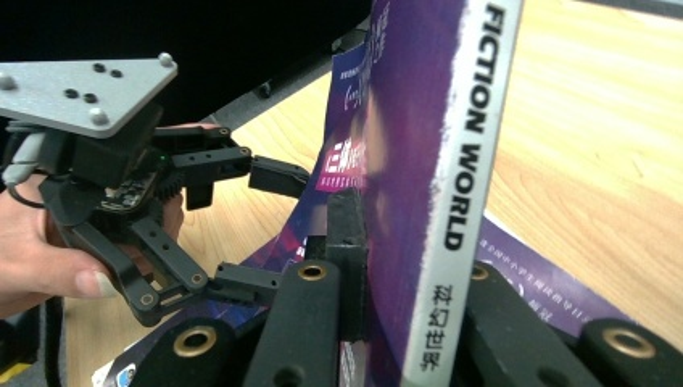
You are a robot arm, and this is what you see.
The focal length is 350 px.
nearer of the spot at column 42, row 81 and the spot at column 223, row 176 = spot at column 42, row 81
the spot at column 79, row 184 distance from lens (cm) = 16.4
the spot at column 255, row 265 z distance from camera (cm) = 24.4
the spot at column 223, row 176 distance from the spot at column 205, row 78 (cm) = 118.6
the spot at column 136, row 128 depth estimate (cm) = 16.8
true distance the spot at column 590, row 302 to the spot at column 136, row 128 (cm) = 23.6
